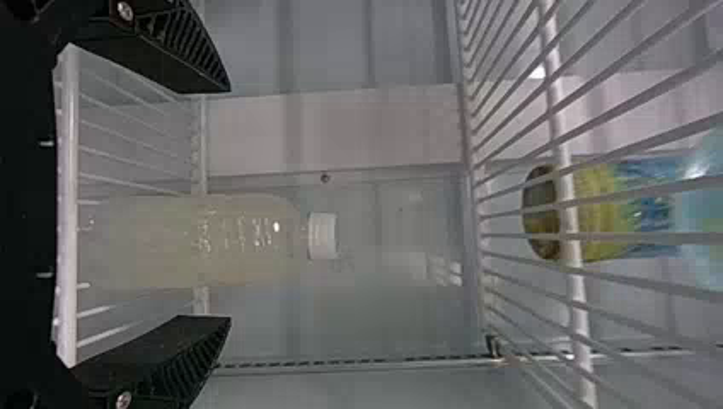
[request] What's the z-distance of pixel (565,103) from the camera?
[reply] Pixel (565,103) sits about 19cm away.
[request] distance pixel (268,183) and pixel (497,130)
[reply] approx 24cm
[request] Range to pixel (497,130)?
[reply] It's about 29cm away.
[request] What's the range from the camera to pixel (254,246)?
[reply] Somewhere near 23cm.
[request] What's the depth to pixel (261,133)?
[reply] It's about 39cm away.
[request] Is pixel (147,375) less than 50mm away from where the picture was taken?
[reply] no
